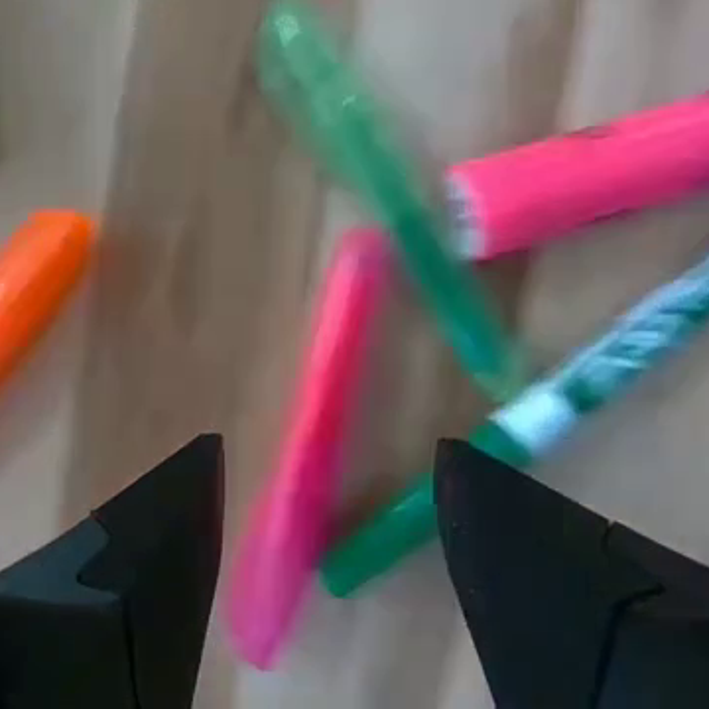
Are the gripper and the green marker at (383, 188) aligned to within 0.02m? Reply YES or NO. NO
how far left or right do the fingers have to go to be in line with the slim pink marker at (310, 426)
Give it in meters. 0.005m left
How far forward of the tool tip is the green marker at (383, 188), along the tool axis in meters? 0.033m
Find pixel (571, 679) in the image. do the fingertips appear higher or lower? higher
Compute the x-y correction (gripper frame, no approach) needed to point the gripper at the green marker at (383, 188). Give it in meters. 0.009m right, 0.045m up
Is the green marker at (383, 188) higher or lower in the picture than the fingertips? higher
